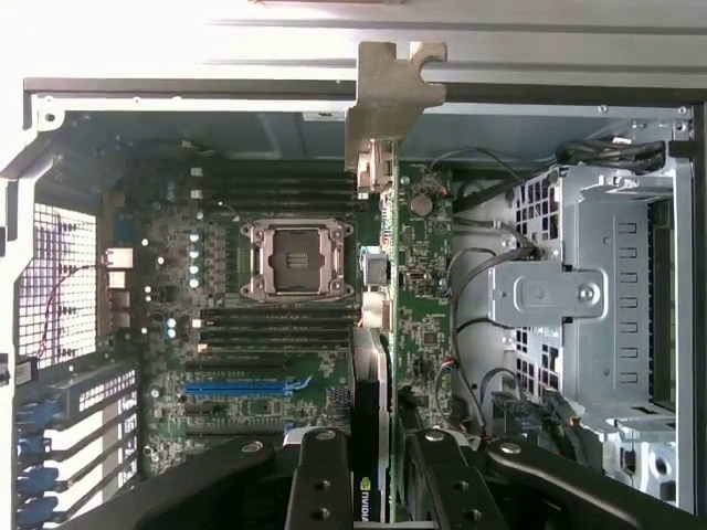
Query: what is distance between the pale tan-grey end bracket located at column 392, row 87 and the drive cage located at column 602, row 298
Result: 285 mm
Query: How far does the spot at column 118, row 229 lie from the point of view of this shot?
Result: 385 mm
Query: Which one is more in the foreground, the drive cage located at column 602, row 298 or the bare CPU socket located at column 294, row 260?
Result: the drive cage
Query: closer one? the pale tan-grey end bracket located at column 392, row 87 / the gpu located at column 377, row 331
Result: the pale tan-grey end bracket
